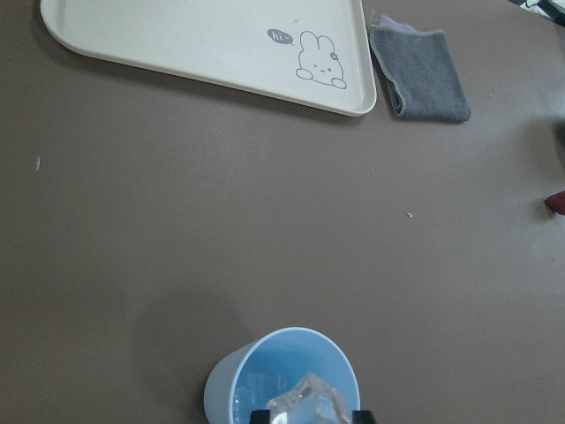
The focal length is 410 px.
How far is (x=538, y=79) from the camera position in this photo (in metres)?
0.634

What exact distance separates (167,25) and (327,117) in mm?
166

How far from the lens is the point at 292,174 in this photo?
36.2 centimetres

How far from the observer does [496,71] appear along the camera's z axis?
1.908 feet

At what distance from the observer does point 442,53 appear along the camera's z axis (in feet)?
1.685

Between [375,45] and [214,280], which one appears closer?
[214,280]

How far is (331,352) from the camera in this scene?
0.238m

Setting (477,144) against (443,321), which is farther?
(477,144)

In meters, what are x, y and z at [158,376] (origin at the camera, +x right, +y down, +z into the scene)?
(-0.080, 0.104, 0.263)

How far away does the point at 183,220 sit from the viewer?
304 millimetres

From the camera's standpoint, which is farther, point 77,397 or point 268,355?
point 268,355

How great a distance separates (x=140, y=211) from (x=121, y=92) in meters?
0.097

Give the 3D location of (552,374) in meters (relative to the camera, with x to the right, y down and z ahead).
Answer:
(0.284, 0.168, 0.431)

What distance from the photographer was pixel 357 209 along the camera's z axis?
383mm

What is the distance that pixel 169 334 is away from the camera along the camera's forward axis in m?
0.274

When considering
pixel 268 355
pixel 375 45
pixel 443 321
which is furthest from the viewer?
pixel 375 45

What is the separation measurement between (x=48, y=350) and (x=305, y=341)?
0.152 metres

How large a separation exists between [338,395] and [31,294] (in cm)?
19.3

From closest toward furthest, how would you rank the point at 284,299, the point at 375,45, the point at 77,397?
1. the point at 77,397
2. the point at 284,299
3. the point at 375,45

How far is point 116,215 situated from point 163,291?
0.202 ft

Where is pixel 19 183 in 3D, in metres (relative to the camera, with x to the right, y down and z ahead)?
(-0.169, -0.020, 0.263)

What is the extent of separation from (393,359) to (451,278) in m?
0.113

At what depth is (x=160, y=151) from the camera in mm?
313
